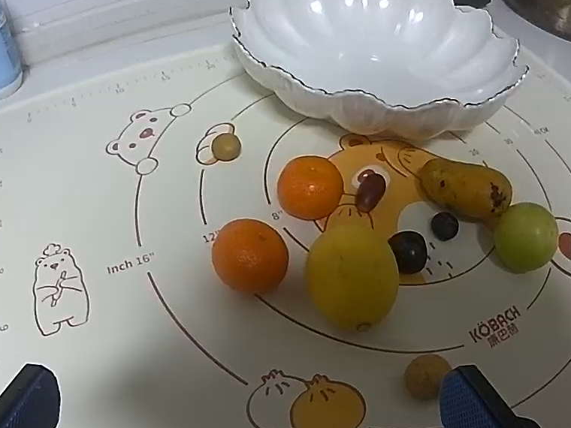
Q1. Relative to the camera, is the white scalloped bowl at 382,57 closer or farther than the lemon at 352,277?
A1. farther

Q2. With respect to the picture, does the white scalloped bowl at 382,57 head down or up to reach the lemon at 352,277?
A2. down

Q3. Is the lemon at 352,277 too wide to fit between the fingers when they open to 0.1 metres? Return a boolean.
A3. false

